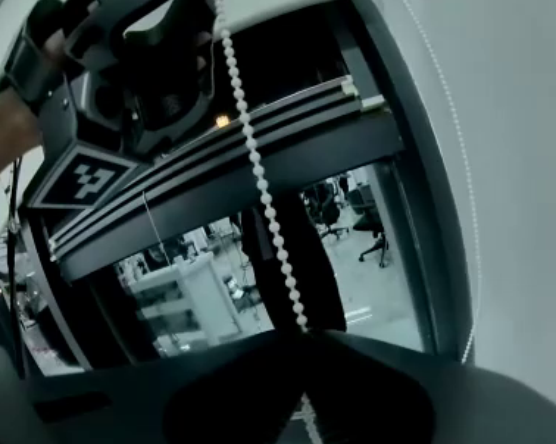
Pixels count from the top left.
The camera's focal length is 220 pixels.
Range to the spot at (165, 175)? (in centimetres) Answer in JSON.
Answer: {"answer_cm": 36.4}
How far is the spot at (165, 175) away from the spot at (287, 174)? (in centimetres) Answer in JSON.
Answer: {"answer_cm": 21.2}
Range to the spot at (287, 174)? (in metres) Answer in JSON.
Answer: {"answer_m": 0.327}
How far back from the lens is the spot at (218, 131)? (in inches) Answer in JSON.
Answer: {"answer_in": 13.1}
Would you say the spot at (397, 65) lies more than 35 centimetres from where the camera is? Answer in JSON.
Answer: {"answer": false}
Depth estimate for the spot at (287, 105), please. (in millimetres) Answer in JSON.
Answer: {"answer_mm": 303}
